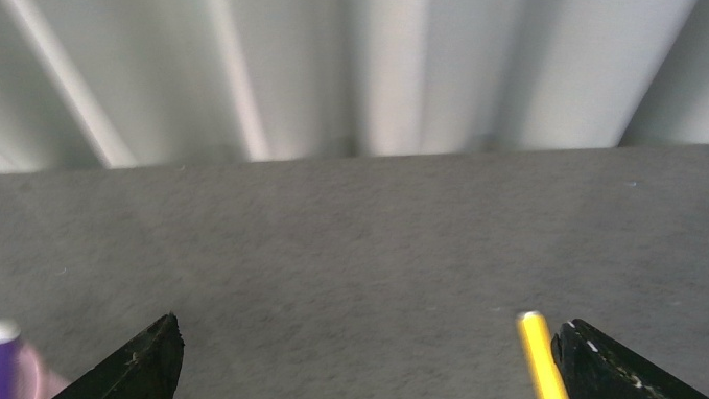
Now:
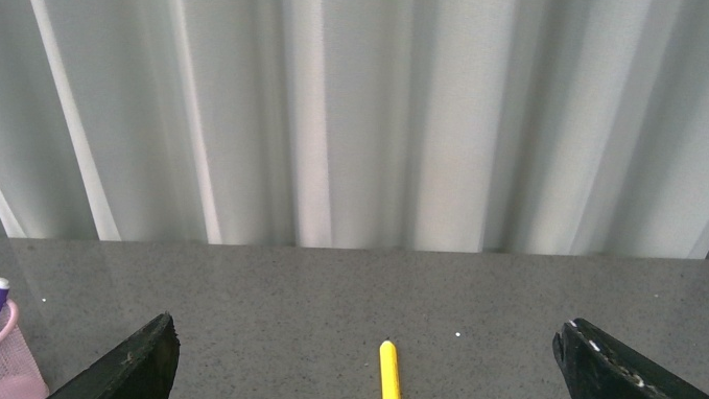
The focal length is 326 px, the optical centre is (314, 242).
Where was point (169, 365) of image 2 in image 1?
on the gripper
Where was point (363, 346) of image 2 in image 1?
[496, 314]
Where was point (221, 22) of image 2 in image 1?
out of view
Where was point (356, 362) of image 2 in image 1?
[493, 338]
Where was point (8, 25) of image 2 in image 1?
out of view
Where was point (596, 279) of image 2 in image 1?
out of view
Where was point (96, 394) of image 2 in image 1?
on the gripper
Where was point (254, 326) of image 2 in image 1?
[345, 290]
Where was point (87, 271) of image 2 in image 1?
[106, 220]
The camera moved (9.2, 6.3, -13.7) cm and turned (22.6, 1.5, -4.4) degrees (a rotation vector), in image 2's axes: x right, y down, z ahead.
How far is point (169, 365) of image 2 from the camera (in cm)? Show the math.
In image 1: it moves with the camera, so can't triangulate
Estimated depth ≈ 8.6 cm
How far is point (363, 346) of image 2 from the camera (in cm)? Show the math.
In image 1: (496, 314)
Lens distortion: small
Corrected for the turn = (496, 314) rotated by (-22.6, -1.5, 4.4) degrees = (507, 486)
Disparity in x = 507 - 363 = 144 px
Pixels from centre = 507 - 314 = 193 px
Depth = (focal length × move right - pixels from centre × move ahead) / disparity = (326 × 9.2 - 193 × (-13.7)) / 144 = (2999.2 - (-2644.1)) / 144 = 5643.3 / 144 = 39.2 cm
